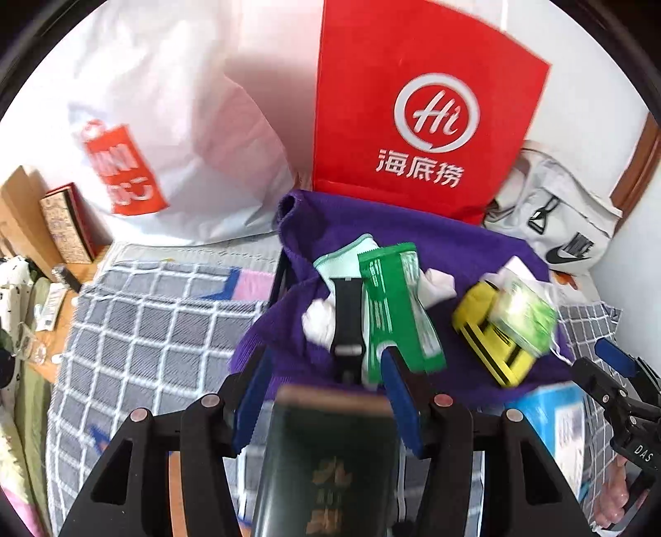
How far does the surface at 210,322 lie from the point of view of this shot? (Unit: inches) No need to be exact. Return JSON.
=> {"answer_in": 8}
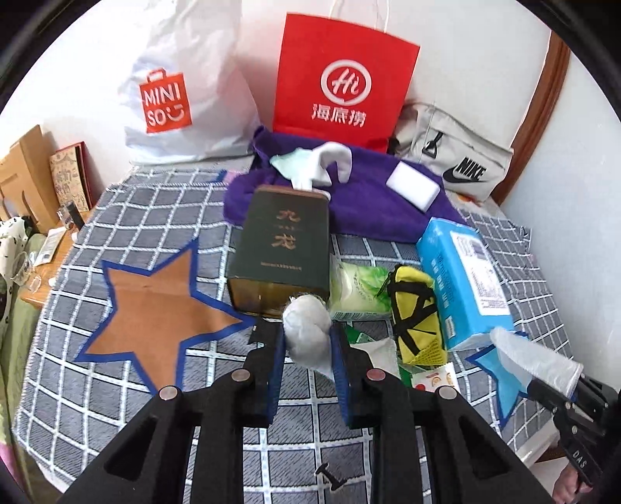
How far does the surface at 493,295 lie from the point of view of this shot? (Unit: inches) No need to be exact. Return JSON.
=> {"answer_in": 8}
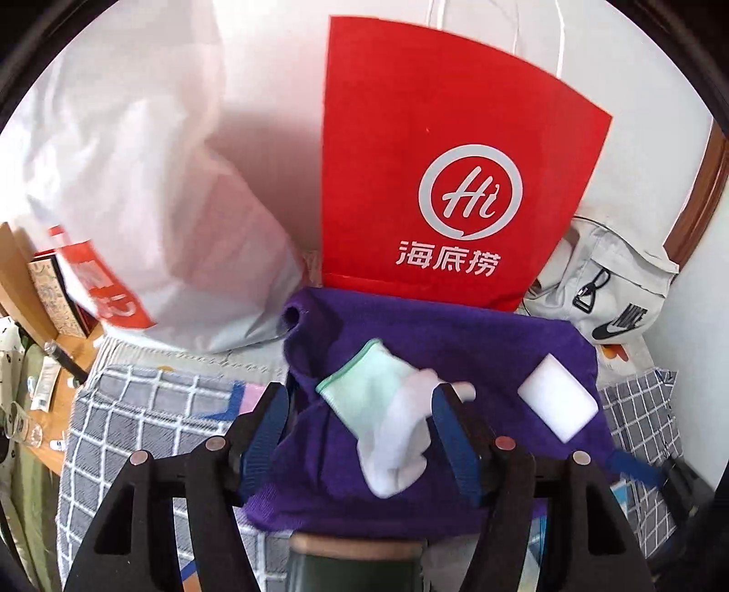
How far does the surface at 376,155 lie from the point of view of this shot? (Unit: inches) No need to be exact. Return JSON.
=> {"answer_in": 7}
